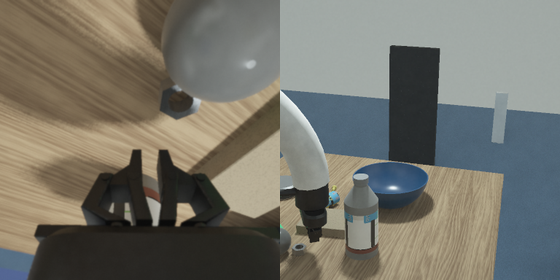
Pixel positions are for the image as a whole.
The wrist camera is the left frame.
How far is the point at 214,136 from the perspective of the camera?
0.562 feet

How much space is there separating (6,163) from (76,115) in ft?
0.322

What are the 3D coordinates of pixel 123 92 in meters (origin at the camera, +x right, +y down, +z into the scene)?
(-0.012, -0.034, 0.142)

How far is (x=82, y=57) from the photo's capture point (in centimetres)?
12.5

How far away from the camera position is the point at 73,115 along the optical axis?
0.154 meters

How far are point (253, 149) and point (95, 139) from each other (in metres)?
0.123

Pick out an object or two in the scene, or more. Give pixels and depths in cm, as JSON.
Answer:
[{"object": "ball", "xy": [231, 45], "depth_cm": 7.0}, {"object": "nut", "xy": [175, 106], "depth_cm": 14.3}, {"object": "box", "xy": [268, 160], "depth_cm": 16.2}]

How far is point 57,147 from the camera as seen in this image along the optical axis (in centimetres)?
17.7

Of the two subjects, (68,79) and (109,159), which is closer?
(68,79)

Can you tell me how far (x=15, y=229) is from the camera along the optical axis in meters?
0.290

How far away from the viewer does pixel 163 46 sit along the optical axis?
0.091m

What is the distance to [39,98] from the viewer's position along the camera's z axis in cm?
14.4

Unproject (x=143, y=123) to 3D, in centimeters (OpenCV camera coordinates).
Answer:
(0.2, -1.3, 16.1)

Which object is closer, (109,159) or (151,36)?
(151,36)

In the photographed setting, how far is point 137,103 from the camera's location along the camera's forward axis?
14.8 centimetres

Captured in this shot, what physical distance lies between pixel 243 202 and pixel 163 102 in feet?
0.460

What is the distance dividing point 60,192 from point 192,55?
0.676ft
